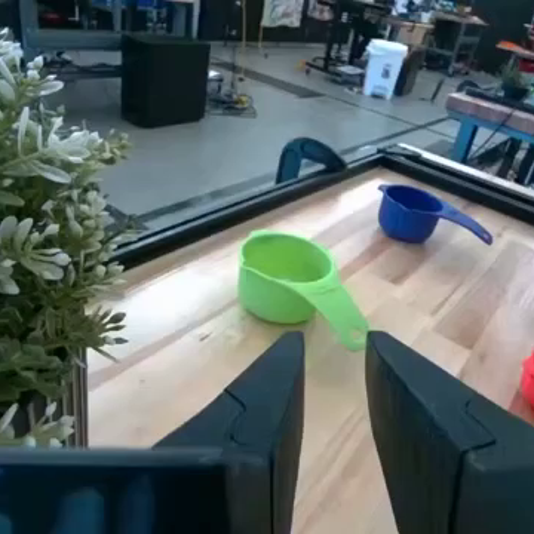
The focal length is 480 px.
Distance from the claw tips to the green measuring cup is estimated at 0.265 m.
